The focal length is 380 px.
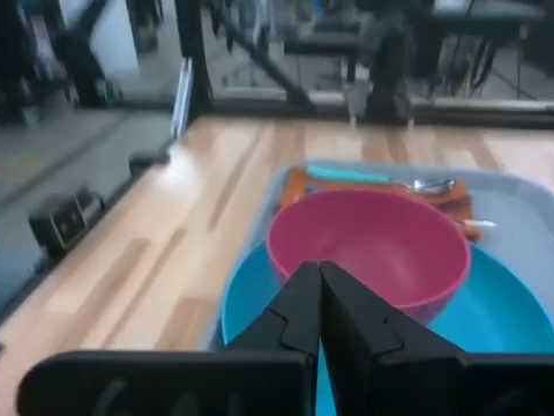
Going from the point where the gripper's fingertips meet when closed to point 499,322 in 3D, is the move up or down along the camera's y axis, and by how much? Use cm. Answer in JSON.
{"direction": "down", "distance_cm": 7.6}

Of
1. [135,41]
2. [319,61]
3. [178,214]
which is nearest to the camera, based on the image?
[178,214]

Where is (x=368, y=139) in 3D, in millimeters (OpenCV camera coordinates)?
(159, -119, 648)

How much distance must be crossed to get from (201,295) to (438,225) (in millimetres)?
219

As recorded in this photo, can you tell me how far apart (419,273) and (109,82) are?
2.460 feet

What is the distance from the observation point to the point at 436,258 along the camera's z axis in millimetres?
291

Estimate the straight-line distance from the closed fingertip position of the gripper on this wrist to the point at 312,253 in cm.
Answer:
21.9

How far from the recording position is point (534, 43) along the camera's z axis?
341.1 centimetres

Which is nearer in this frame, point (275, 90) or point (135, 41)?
point (275, 90)

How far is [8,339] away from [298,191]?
0.330 meters

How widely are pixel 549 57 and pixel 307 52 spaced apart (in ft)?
11.079

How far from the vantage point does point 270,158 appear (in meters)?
0.589

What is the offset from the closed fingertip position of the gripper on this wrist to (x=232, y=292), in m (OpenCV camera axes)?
(-0.048, 0.050, 0.199)

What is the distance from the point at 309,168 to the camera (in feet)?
1.692

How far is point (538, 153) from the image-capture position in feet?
1.940

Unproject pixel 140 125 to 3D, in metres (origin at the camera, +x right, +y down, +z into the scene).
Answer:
(-0.260, -0.157, 0.714)

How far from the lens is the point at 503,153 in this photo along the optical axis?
23.39 inches

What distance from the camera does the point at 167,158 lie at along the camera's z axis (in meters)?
0.587

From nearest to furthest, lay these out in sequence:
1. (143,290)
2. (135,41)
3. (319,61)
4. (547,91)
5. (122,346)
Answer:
(122,346) < (143,290) < (319,61) < (547,91) < (135,41)

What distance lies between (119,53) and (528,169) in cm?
385.8

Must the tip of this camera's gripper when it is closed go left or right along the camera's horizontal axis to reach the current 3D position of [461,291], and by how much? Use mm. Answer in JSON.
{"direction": "right", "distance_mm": 158}

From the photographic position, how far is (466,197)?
446 mm

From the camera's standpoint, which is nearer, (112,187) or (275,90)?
(112,187)

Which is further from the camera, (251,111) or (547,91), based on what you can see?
(547,91)

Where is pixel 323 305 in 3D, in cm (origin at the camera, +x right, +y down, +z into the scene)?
(1.1, 2.2, 8.5)

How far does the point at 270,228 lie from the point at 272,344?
0.233 metres

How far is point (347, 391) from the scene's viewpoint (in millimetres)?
74
